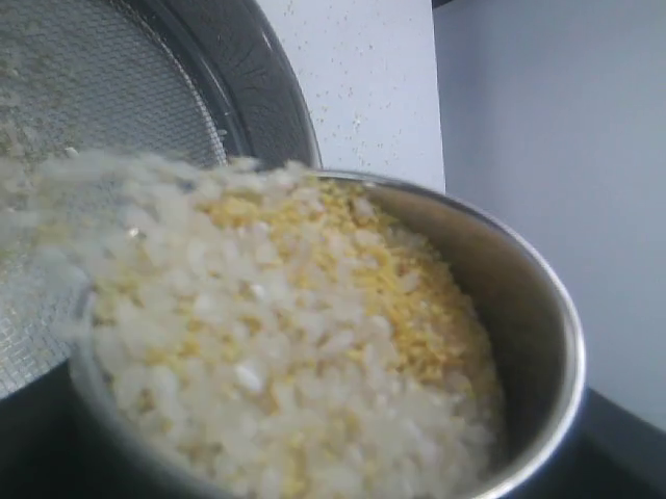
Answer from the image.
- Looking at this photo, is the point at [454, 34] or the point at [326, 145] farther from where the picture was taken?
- the point at [454, 34]
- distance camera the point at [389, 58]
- around 456mm
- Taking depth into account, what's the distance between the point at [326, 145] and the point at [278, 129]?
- around 102mm
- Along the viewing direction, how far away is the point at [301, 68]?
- around 346mm
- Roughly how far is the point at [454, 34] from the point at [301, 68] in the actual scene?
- around 778mm
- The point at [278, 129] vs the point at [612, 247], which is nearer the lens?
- the point at [278, 129]
